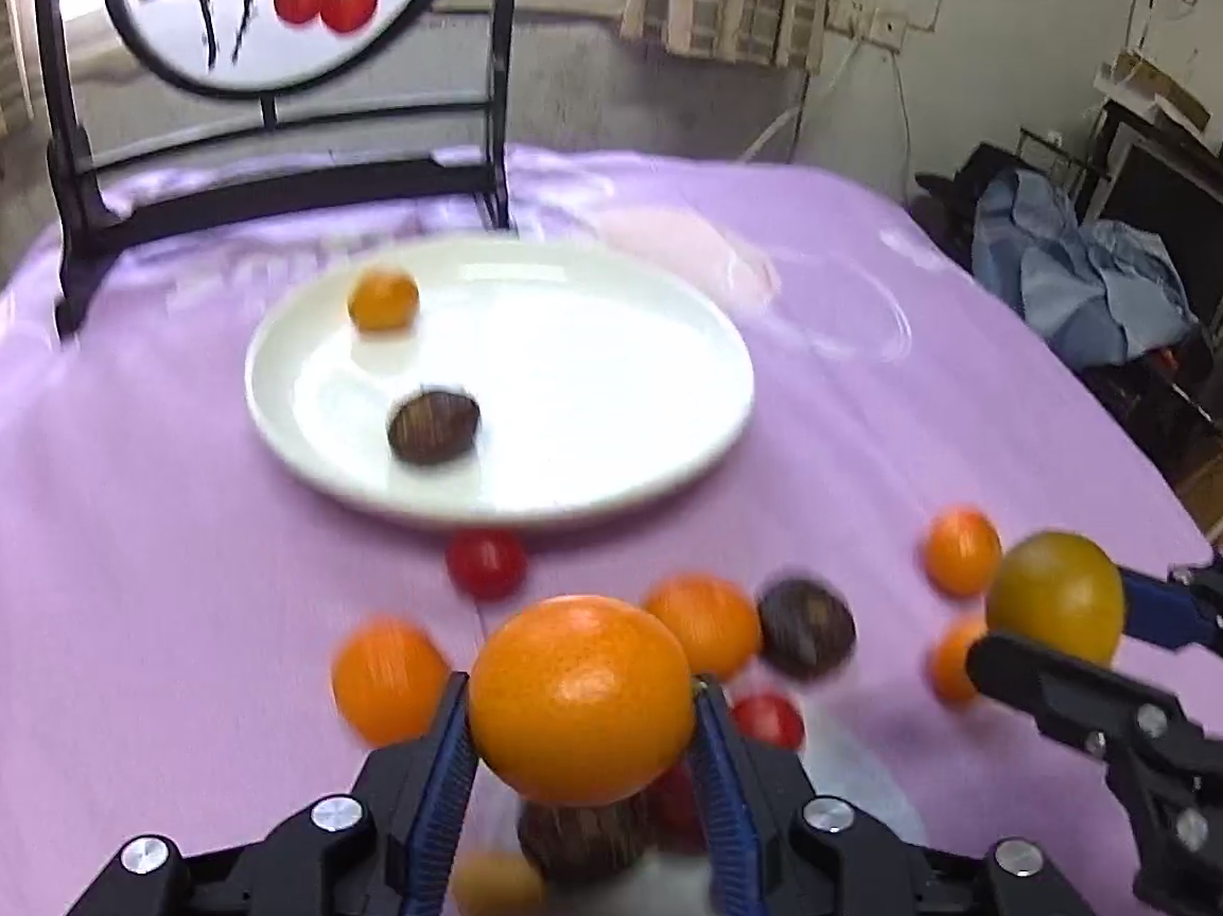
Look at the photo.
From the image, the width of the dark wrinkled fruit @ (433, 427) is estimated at 4.1 centimeters.
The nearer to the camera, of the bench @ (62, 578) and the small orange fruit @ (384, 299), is the bench.
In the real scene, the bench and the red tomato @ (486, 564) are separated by 20.4 centimeters, point to point.
